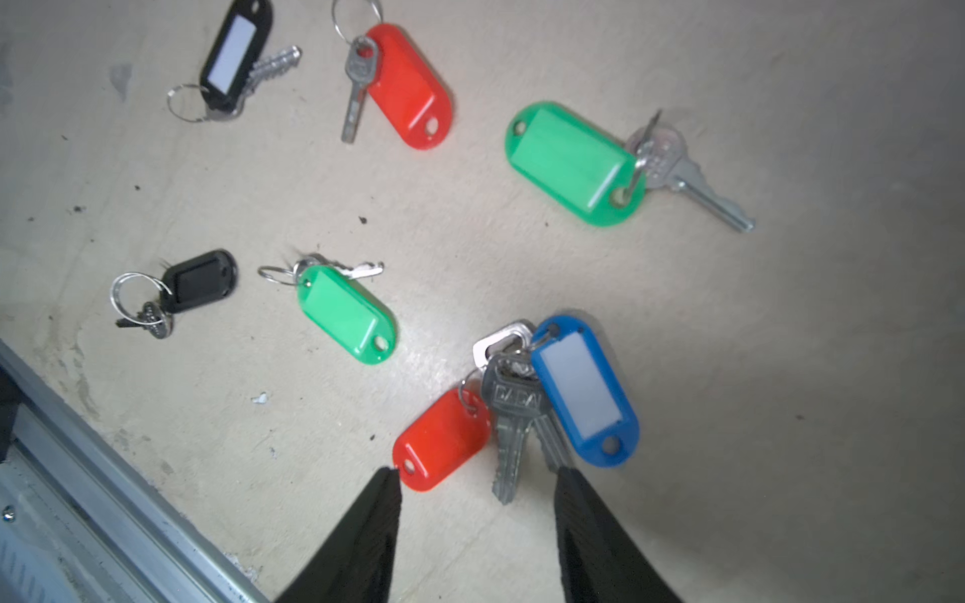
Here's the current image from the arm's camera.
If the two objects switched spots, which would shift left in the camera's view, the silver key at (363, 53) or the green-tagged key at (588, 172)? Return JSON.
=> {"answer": "the green-tagged key"}
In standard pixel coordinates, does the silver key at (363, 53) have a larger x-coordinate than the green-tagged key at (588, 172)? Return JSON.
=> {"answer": "no"}
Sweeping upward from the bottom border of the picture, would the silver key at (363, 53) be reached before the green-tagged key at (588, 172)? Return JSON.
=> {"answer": "no"}
